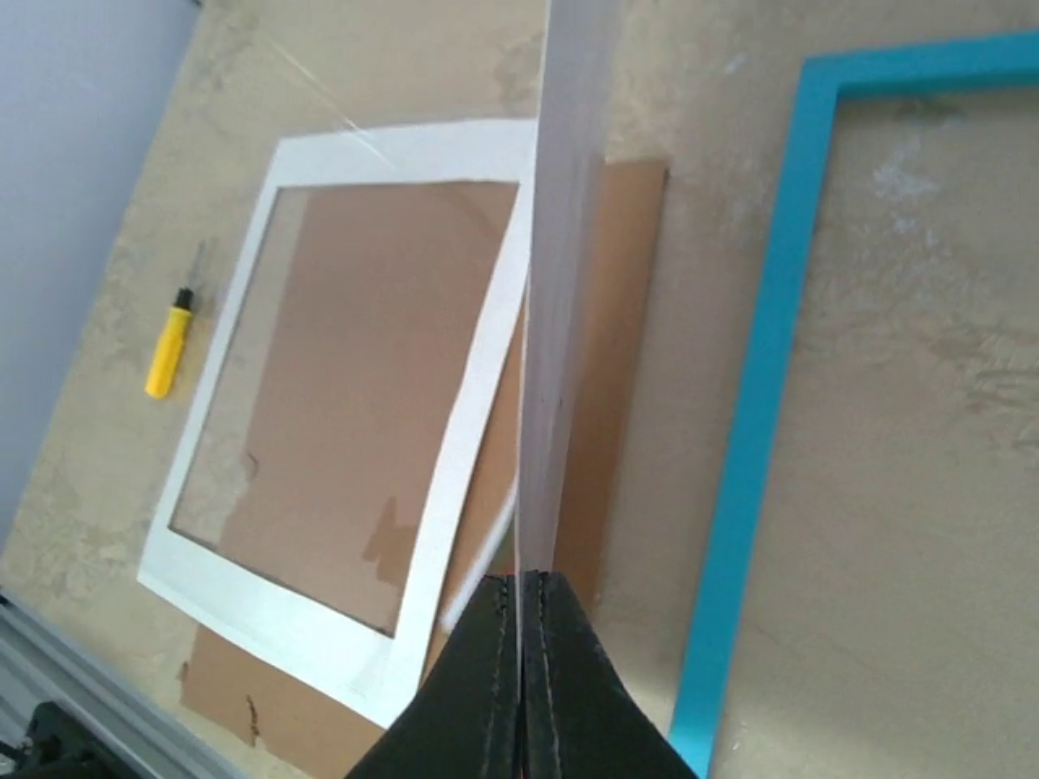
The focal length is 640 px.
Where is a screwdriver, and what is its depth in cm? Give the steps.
Location: (171, 341)
Edge pixels: (153, 397), (204, 244)
Span in the image = √((204 - 153)² + (397 - 244)²) = 161 px
True span ≈ 14.9 cm
Depth = focal length · true span / span in the image = 640 · 14.9 / 161 = 59.2 cm
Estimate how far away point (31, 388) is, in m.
0.672
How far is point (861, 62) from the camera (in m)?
0.328
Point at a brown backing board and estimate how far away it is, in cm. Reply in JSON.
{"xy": [247, 697], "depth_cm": 43.1}
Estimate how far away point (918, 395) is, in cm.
29.1
